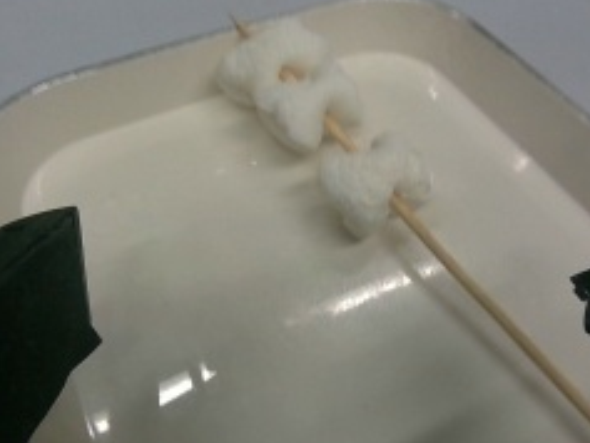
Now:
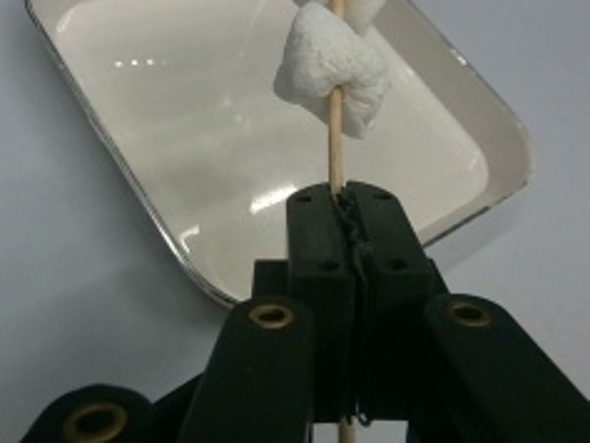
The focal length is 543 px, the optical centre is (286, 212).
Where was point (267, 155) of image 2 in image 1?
[303, 359]
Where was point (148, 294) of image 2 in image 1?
out of view
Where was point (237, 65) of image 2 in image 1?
[272, 207]
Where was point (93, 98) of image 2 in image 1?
hidden
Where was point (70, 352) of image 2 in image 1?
out of view
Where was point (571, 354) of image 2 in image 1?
out of view
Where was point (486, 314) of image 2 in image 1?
on the gripper
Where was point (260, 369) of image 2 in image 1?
on the gripper
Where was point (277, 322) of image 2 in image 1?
on the gripper
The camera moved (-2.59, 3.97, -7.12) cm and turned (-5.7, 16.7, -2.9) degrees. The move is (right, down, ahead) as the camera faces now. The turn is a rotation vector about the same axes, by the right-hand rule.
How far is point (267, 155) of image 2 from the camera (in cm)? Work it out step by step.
Match in image 1: (303, 359)
Lens distortion: small
With the camera's turn undone = (303, 359) rotated by (5.7, -16.7, 2.9) degrees = (136, 303)
Shift in y = 303 - 155 = 148 px
Pixels from centre = 303 - 212 = 91 px
Depth = (focal length * move down - pixels from centre * move ahead) / shift = (543 * 3.97 - 91 * (-7.12)) / 148 = (2155.71 - (-647.92)) / 148 = 2803.63 / 148 = 18.9 cm
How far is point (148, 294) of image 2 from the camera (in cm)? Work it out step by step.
Match in image 1: out of view, so can't triangulate
Depth by eye ~ 15.1 cm
